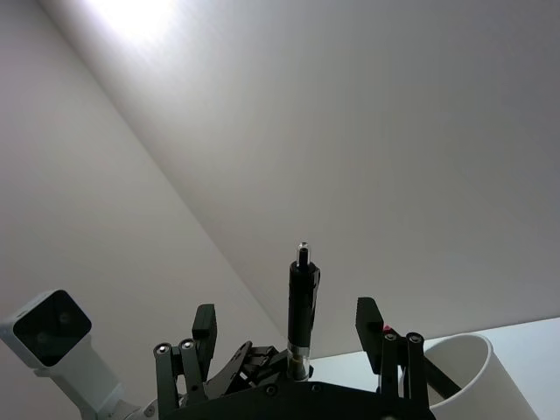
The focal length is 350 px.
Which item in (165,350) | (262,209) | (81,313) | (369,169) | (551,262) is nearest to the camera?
(165,350)

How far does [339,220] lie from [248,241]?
325 mm

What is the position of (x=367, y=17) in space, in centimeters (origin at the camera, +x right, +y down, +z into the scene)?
(10.7, -23.1, 40.8)

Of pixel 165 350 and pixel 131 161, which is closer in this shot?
pixel 165 350

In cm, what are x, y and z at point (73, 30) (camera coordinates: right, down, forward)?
(-59.5, -52.3, 99.0)

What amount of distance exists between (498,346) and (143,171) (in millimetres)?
904

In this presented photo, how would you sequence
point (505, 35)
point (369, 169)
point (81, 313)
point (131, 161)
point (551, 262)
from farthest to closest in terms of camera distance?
1. point (131, 161)
2. point (369, 169)
3. point (551, 262)
4. point (505, 35)
5. point (81, 313)

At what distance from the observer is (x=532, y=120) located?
34.5 cm

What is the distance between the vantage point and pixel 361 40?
16.79 inches

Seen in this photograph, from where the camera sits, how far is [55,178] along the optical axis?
2.801 feet

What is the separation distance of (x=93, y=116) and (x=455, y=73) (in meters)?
0.937

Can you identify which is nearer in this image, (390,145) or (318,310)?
(390,145)

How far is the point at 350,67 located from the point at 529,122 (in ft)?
0.712

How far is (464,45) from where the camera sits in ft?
1.163

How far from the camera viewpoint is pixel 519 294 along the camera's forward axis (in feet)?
1.448

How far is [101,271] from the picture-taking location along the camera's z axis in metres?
0.831

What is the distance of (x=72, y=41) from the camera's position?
103.2cm

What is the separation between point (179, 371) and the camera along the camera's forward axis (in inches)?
5.85

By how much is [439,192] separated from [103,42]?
90.4 centimetres

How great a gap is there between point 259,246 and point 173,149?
0.346 m

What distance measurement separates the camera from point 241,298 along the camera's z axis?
975 mm

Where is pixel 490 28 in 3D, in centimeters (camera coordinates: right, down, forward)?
(20.6, -17.7, 33.2)

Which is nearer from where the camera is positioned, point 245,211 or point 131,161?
point 245,211
